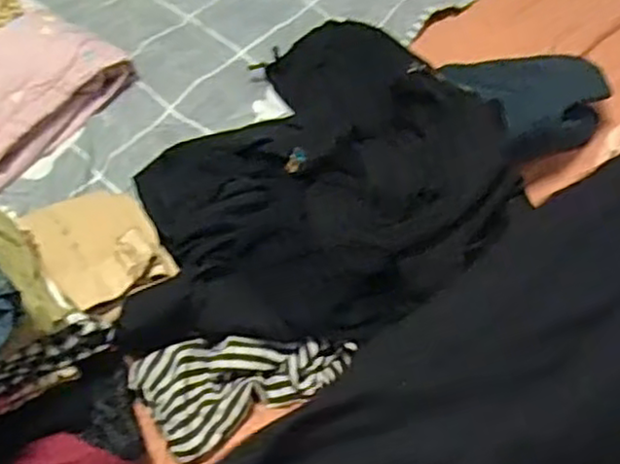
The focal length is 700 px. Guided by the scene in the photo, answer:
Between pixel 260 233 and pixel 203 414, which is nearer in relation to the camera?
pixel 203 414

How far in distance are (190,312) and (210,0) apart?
692 mm

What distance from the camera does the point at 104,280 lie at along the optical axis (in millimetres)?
875

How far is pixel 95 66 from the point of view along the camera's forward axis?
1141mm

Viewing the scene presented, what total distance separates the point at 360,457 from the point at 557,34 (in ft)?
3.674

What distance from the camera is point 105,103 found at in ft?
3.801

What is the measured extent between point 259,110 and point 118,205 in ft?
0.922

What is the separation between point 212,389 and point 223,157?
1.132 ft

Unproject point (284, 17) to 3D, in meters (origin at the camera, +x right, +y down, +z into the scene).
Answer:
(-0.045, -0.387, 1.276)

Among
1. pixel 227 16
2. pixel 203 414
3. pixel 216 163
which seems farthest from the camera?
pixel 227 16

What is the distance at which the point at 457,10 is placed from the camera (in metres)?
1.261

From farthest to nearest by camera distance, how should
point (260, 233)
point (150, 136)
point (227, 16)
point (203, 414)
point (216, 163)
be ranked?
point (227, 16) > point (150, 136) > point (216, 163) > point (260, 233) > point (203, 414)

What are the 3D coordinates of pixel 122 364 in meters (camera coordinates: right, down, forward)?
(-0.235, 0.166, 0.876)

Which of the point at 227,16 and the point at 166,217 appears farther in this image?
the point at 227,16

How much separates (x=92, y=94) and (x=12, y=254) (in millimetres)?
424

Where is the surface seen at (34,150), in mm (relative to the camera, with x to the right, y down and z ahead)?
(-423, -125, 1093)

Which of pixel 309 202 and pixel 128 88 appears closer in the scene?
pixel 309 202

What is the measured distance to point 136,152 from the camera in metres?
1.122

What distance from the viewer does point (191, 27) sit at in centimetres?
127.6

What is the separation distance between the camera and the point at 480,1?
4.154 ft

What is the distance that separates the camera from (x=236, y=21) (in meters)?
1.281

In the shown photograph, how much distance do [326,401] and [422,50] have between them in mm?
1022

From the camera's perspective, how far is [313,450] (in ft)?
0.884
